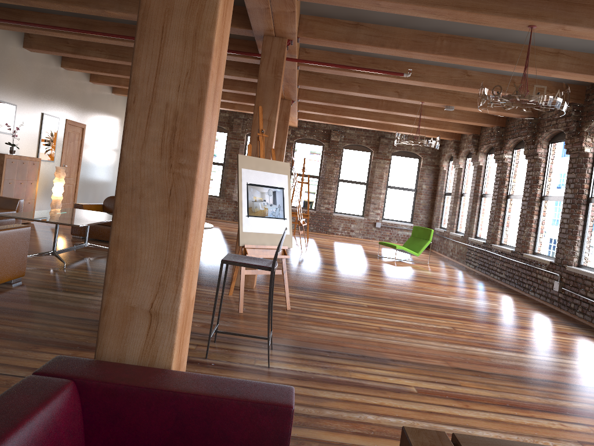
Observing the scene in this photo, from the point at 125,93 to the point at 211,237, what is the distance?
17.0ft

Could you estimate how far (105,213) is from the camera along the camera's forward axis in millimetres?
7393

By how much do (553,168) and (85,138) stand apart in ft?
33.3

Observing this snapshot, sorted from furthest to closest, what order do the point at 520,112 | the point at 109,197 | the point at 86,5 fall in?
the point at 109,197 → the point at 86,5 → the point at 520,112

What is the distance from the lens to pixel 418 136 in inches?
349

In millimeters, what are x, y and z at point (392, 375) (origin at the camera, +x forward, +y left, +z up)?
(3858, -716, -1322)

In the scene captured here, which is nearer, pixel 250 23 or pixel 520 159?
pixel 250 23

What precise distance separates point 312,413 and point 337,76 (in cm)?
707

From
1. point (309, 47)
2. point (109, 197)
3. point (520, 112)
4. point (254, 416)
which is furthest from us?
point (109, 197)

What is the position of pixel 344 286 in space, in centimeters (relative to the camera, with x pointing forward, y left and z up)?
(735, -68, -124)

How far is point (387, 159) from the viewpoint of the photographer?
15.5 metres

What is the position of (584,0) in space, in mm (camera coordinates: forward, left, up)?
(4763, -2664, 1836)

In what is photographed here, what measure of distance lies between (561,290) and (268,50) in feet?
18.2

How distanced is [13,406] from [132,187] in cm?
79

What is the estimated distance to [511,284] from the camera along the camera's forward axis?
31.0 feet

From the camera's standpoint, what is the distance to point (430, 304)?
22.6 ft

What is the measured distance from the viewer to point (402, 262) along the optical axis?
11.1m

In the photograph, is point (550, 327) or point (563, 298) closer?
point (550, 327)

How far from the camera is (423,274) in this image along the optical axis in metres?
9.64

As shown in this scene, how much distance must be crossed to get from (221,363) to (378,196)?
1232cm

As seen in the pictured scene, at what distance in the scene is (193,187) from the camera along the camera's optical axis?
1.87 metres

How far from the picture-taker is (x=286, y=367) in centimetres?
373

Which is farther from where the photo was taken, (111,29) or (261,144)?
(111,29)
